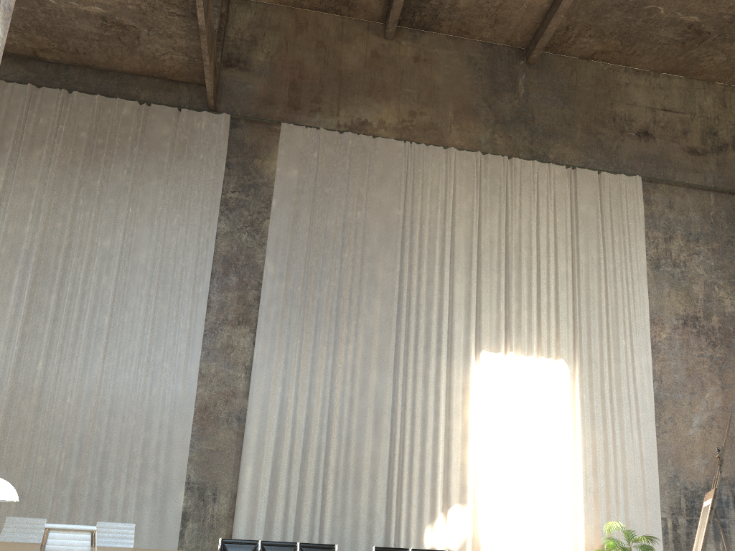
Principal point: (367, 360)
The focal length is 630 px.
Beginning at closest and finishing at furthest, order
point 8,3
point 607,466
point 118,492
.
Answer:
point 8,3 < point 118,492 < point 607,466

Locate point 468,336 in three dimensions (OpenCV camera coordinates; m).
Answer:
(1.91, -0.47, 11.93)

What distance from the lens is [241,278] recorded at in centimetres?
1165

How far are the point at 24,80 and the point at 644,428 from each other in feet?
44.2

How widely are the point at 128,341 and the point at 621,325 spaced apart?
9.36 m

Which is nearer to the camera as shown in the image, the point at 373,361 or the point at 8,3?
the point at 8,3

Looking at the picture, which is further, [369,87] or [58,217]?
[369,87]

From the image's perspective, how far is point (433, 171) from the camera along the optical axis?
499 inches

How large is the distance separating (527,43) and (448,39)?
177 centimetres

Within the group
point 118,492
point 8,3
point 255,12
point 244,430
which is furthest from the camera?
point 255,12

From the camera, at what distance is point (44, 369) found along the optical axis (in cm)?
1052

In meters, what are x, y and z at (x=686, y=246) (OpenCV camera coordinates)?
(6.81, -2.44, 13.46)

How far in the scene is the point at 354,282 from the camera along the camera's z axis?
38.8 feet

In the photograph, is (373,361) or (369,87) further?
(369,87)

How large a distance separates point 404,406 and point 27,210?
7.52m

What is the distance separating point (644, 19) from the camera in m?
13.0

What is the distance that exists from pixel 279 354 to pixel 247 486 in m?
2.37

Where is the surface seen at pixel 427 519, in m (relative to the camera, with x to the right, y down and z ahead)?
(1.05, 2.77, 11.00)

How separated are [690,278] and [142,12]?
11.7 metres

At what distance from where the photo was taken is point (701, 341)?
42.5ft

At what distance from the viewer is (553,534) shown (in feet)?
37.1

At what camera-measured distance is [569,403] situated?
1201cm

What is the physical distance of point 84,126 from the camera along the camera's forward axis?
1166 cm
